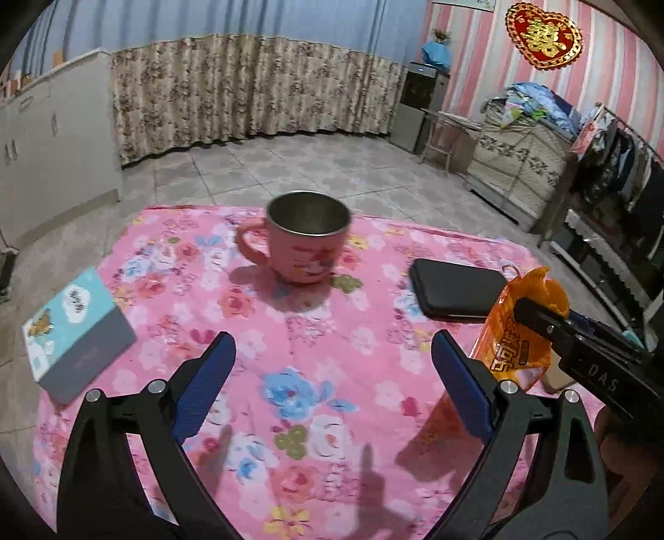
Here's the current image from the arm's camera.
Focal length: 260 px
For this image, determine the depth of the point at (x=384, y=59).
(A) 1.0 feet (B) 6.5 feet (C) 1.9 feet (D) 3.5 feet

B

I want to know how far the point at (x=196, y=261) is from the camera.
(A) 0.2 feet (B) 0.5 feet (C) 0.3 feet (D) 0.8 feet

D

Along the camera's depth axis, how much farther is the point at (x=474, y=172) than the point at (x=133, y=246)?
(A) 5.3 feet (B) 2.4 feet (C) 3.5 feet (D) 1.6 feet

A

